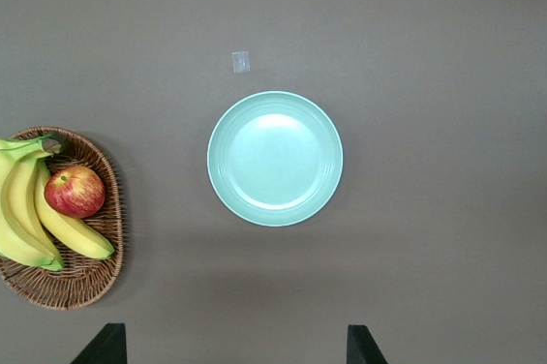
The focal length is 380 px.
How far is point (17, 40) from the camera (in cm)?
56.1
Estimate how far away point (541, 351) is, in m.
0.590
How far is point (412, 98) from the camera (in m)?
0.555
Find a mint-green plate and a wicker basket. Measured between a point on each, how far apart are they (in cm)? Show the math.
Mint-green plate: pixel (274, 152), depth ≈ 56.7 cm
Wicker basket: pixel (75, 288), depth ≈ 58.8 cm
Gap in the image plane ≈ 37.8 cm
Depth gap = 58.8 - 56.7 = 2.1 cm
Total distance = √(gap in the image plane² + depth gap²) = √(37.8² + 2.1²) = 37.9 cm
